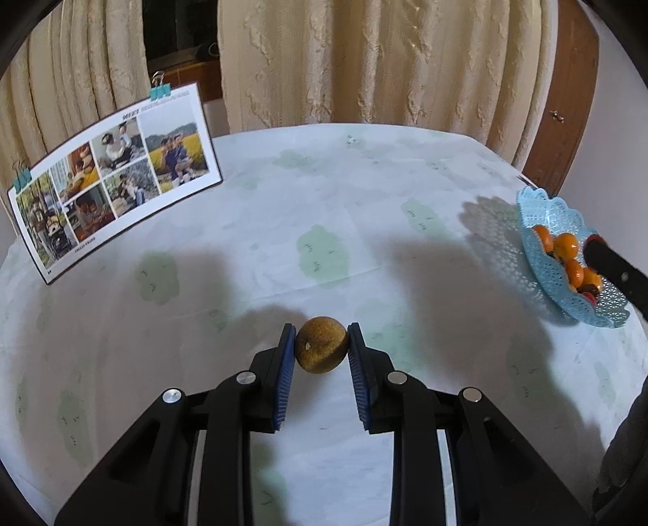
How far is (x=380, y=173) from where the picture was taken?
0.313 m

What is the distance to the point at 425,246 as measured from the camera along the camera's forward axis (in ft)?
0.738

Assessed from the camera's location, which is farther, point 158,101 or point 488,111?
point 488,111

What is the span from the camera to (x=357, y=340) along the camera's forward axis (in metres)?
0.103

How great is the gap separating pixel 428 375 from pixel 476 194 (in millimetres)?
286

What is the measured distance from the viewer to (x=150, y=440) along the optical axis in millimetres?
45

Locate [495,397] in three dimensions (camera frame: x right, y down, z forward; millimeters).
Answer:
(126, 93, 129)

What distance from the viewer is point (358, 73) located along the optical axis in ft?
1.512

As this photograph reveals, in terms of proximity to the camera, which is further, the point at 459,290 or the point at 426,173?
the point at 426,173

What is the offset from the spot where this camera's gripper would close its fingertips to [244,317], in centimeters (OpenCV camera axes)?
(-5.6, 0.1, 4.2)

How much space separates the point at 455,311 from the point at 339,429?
12.5 cm

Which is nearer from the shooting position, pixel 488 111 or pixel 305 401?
pixel 305 401

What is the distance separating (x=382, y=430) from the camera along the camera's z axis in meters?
0.065

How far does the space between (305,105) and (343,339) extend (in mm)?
545

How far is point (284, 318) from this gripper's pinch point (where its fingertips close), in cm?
5.0

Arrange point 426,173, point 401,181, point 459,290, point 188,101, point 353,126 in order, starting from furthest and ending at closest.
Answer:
point 353,126
point 426,173
point 401,181
point 188,101
point 459,290

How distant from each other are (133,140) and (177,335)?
22.9cm

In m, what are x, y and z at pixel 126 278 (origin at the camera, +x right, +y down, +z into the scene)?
(-0.190, 0.011, 0.188)

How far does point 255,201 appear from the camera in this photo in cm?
26.3

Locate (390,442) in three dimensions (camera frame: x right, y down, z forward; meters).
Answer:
(0.041, 0.103, 0.117)

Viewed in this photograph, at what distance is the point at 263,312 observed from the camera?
175 millimetres

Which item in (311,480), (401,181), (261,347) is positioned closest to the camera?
(311,480)

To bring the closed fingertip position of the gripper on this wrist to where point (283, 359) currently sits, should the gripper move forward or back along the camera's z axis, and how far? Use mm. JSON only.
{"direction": "back", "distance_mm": 41}

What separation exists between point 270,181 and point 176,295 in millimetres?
180

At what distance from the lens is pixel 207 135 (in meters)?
0.254

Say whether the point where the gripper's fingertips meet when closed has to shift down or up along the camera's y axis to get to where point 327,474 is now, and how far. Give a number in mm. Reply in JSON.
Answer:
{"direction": "down", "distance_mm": 82}

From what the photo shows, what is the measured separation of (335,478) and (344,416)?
0.040 metres
